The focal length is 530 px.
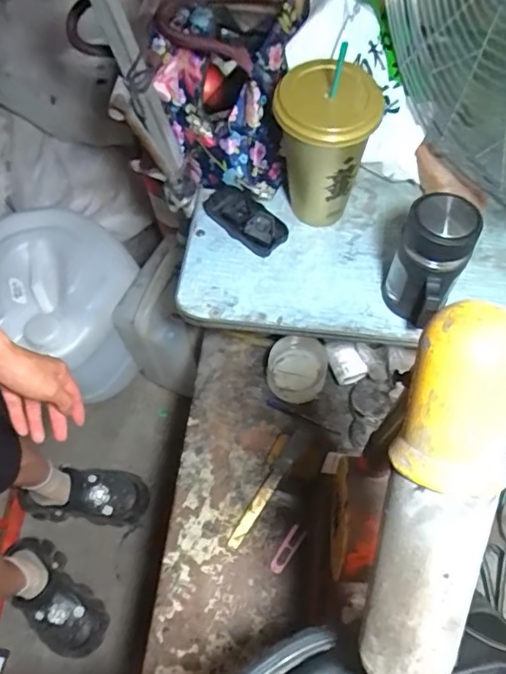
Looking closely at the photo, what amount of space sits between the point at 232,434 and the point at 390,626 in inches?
19.61

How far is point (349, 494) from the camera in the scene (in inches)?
20.18

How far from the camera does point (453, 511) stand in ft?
0.858

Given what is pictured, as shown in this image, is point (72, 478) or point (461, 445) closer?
point (461, 445)

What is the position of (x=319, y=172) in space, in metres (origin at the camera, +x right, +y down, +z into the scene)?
(0.077, -0.182, 0.613)

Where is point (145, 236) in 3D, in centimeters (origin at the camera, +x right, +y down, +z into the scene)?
(-26.4, -24.4, 137.9)

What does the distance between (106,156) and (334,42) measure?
77.9cm

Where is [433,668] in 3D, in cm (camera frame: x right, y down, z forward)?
(10.8, 19.9, 29.5)

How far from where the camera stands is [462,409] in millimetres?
253

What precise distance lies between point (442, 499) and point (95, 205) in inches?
47.21

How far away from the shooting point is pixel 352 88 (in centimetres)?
58.3

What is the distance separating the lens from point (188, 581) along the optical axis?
0.691 meters

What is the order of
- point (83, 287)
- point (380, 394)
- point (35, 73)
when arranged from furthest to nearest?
point (35, 73), point (83, 287), point (380, 394)

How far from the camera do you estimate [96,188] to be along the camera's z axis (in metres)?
1.307

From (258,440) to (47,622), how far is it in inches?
21.50

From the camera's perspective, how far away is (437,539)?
26.9 cm

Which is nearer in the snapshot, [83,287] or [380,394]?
[380,394]

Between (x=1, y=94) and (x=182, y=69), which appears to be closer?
(x=182, y=69)

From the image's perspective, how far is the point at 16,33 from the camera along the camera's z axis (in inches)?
47.36

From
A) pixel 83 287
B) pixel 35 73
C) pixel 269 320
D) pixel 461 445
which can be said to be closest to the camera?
pixel 461 445

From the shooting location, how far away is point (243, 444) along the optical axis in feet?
2.550

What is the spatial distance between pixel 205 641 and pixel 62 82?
1.111 meters

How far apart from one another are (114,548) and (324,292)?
0.747 meters
